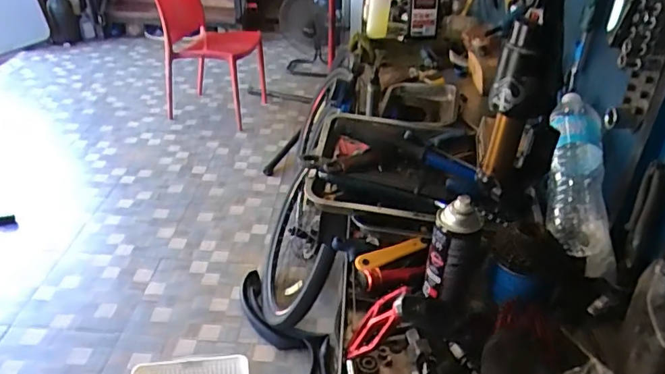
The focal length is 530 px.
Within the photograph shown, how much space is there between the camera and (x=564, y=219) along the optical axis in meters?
0.80

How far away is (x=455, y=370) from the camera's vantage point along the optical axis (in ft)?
2.21

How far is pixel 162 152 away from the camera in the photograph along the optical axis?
9.340 feet

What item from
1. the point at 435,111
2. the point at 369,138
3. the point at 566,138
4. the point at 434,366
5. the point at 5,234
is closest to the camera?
the point at 434,366

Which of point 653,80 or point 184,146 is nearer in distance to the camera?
point 653,80

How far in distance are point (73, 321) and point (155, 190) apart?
881 mm

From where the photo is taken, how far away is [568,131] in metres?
0.89

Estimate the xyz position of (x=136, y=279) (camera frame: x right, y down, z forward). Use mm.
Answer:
(-743, 349, 2006)

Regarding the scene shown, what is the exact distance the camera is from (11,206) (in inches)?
99.08

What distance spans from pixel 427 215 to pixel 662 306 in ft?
1.15

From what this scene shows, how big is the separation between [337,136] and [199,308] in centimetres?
120.2

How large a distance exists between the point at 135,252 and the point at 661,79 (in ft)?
6.47

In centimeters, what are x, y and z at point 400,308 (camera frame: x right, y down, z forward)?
(8.5, 15.1, 66.0)

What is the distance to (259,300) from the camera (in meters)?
1.99

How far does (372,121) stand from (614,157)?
18.04 inches

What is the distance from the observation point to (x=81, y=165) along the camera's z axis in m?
2.70

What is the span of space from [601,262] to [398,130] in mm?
449

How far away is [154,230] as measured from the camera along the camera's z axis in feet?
7.61

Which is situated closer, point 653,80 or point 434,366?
point 434,366

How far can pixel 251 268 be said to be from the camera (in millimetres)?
2155

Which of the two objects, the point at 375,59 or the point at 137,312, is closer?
the point at 375,59

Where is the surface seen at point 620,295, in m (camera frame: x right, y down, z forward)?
(0.416, 0.157, 0.765)

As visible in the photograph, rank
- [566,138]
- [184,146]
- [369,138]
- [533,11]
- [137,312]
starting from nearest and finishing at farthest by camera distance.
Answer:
[533,11] < [566,138] < [369,138] < [137,312] < [184,146]
